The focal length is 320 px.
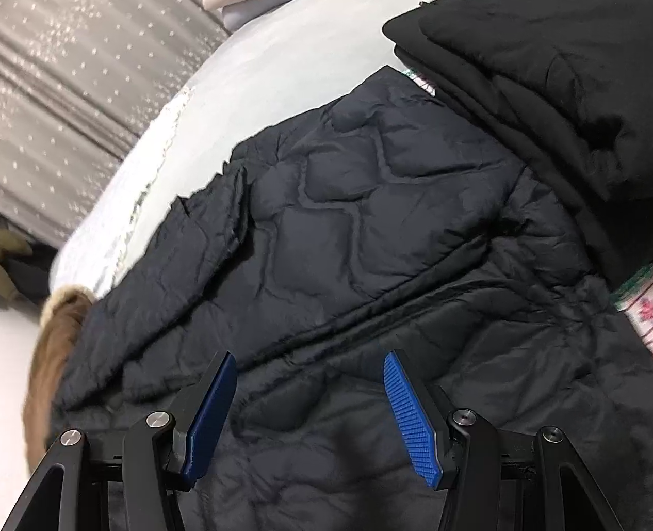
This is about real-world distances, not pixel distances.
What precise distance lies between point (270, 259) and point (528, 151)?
0.670 ft

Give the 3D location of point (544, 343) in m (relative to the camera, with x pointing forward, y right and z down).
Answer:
(0.122, 0.106, 0.037)

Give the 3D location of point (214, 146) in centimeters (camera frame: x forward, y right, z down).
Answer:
(52.0, -20.1, -21.8)

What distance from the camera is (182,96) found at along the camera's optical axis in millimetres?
996

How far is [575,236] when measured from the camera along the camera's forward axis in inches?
5.23

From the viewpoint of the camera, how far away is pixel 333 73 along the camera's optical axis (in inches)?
16.22

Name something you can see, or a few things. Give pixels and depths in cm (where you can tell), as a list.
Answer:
- jacket (362, 248): 20.0 cm
- folded black garment (568, 93)

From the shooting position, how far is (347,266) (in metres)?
0.200

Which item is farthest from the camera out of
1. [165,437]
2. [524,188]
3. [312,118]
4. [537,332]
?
[312,118]

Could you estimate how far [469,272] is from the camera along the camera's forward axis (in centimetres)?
16.7

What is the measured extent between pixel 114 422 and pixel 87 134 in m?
2.217

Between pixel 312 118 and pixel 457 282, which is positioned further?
pixel 312 118

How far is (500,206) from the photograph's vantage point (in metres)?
0.155

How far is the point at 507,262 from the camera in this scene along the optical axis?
0.509ft

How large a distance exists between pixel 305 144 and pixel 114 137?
7.183 feet

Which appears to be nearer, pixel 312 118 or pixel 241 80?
pixel 312 118

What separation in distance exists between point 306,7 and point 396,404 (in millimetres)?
1104

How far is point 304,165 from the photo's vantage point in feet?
0.912
